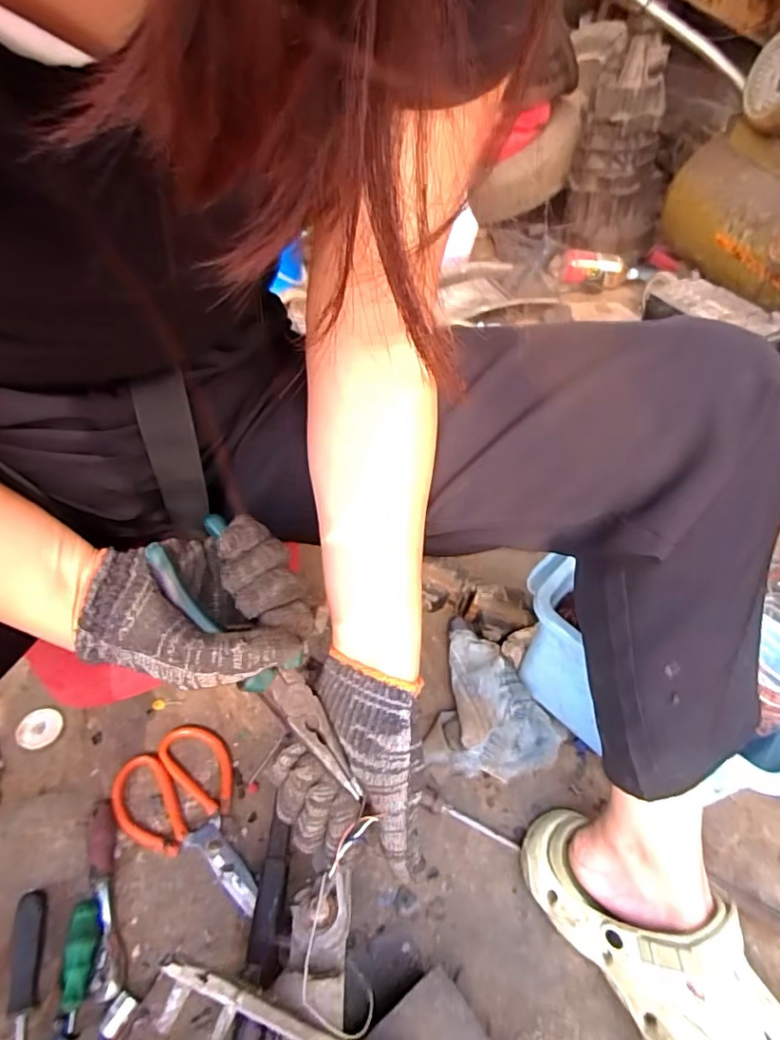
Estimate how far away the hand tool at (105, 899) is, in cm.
45.8
